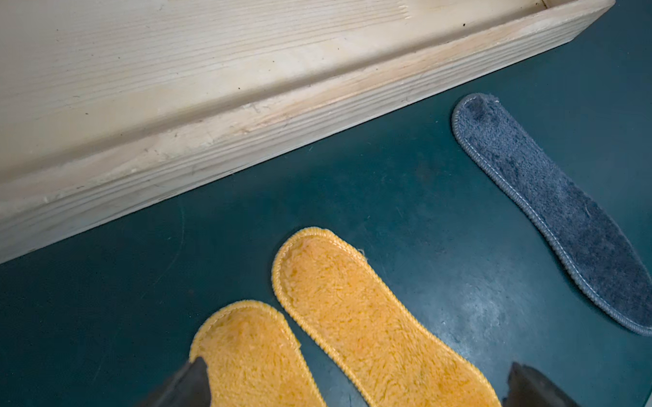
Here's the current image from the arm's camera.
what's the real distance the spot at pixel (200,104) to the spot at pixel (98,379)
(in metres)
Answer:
0.166 m
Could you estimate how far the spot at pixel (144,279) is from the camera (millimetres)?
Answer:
About 209 mm from the camera.
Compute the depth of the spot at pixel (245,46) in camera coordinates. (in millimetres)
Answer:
Somewhere near 255 mm.
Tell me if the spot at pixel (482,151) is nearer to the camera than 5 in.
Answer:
No.
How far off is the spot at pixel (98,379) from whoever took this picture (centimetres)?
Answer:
Close to 19.4 cm.
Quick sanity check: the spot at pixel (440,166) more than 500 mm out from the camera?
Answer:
No.
